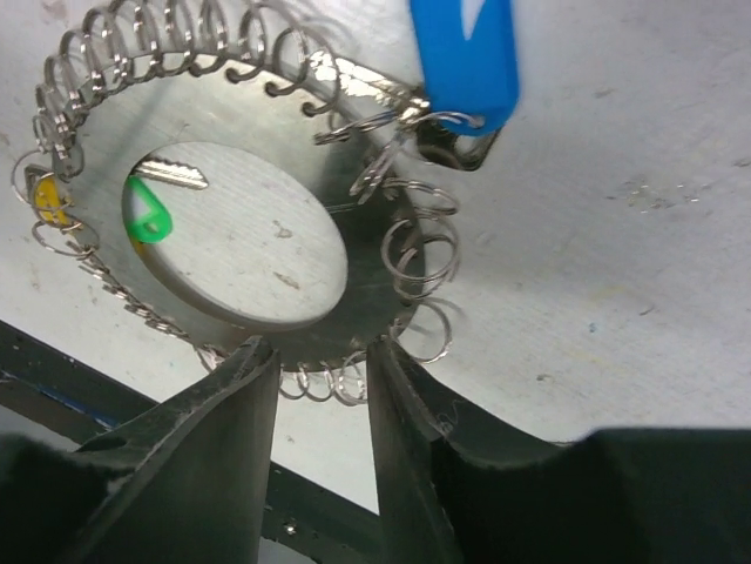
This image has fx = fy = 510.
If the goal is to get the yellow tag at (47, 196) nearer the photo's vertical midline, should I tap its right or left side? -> Left.
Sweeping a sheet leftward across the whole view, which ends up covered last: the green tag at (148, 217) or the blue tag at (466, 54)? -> The green tag.
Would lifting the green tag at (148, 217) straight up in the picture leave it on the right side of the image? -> No.
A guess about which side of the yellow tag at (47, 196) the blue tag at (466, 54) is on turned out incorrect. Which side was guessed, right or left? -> Left.
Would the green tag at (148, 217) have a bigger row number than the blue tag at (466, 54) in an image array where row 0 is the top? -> Yes.
